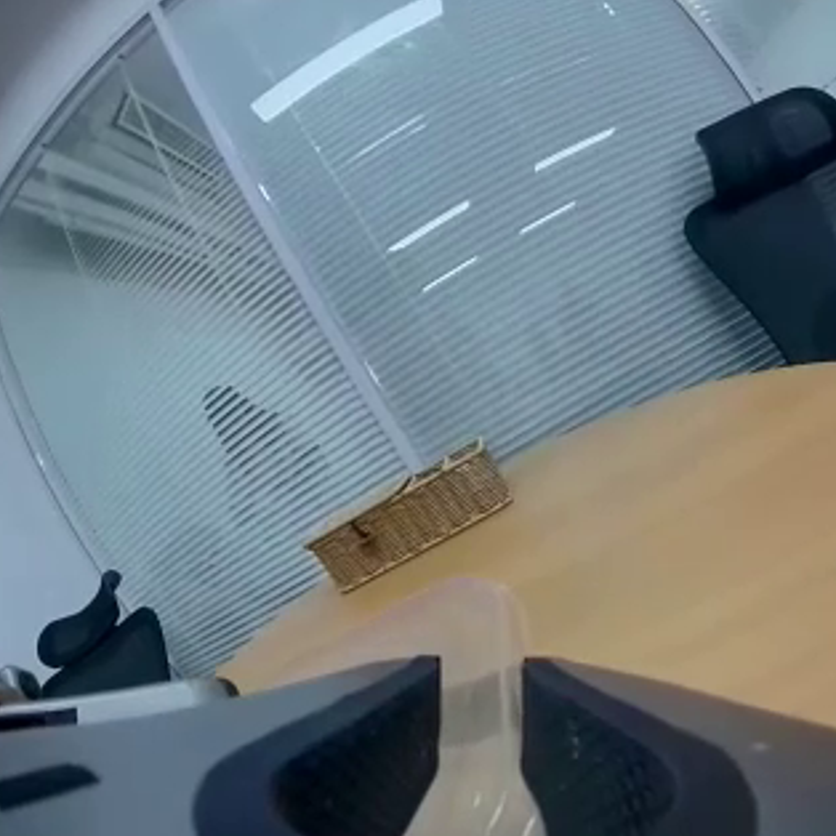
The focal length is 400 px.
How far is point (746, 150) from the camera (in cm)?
60.9
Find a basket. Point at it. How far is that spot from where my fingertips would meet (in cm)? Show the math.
Where the fingertips would meet: at (449, 643), depth ≈ 10.7 cm
Basket: at (411, 517), depth ≈ 58.6 cm
Forward = object depth - fingertip depth = 58.6 - 10.7 = 47.9 cm
Right of the fingertips ≈ -8.6 cm
Down from the fingertips ≈ 4.0 cm
Total distance = sqrt(forward^2 + right^2 + down^2) = sqrt(47.9^2 + (-8.6)^2 + 4.0^2) = 48.8 cm
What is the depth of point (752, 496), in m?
0.284
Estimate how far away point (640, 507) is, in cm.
37.3
